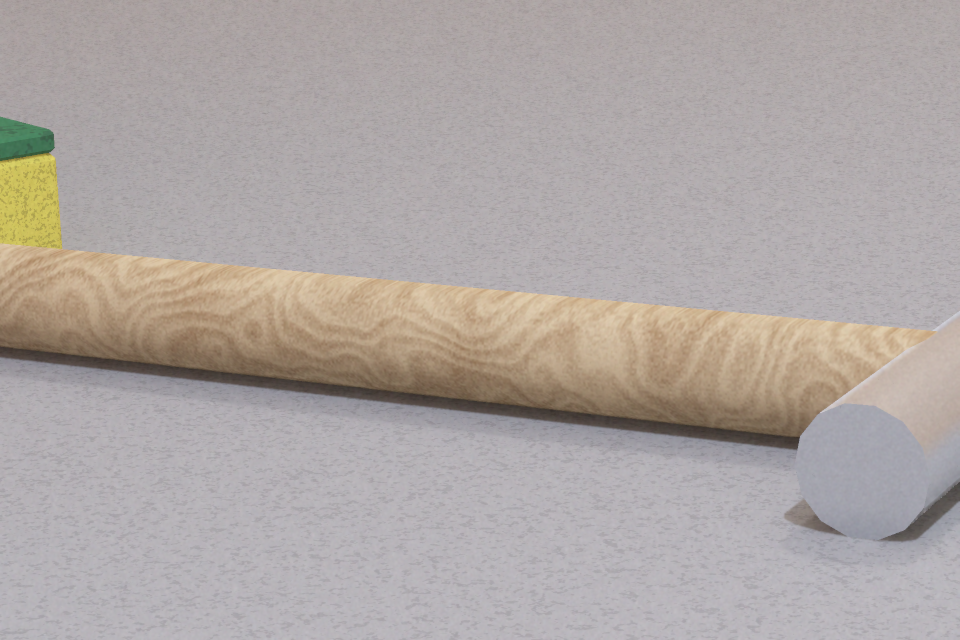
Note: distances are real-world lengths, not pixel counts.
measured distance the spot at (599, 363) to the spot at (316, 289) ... 74 mm
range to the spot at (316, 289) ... 653 mm
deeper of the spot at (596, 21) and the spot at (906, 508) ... The spot at (596, 21)
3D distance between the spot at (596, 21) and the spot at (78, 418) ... 554 mm
